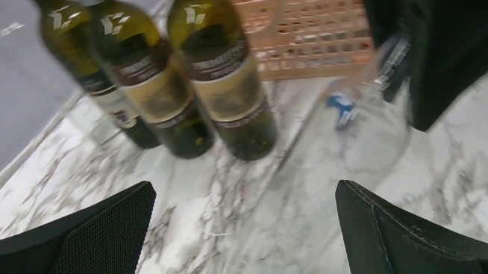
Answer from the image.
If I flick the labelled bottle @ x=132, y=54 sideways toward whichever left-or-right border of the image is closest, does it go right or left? Left
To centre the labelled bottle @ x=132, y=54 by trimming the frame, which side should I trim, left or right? Right
